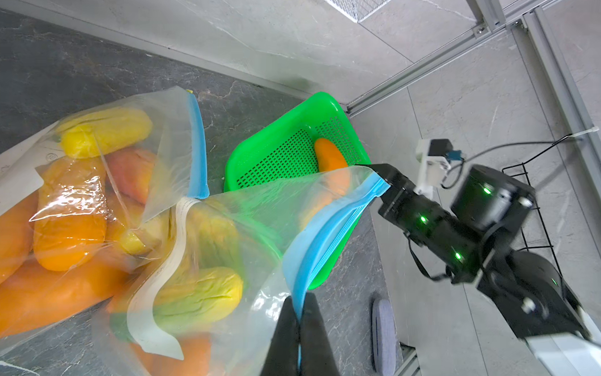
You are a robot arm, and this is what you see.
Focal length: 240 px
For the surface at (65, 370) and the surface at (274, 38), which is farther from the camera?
The surface at (274, 38).
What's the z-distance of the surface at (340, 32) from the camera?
505 mm.
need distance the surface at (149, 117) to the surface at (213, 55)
290 mm.
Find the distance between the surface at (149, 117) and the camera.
271 mm.
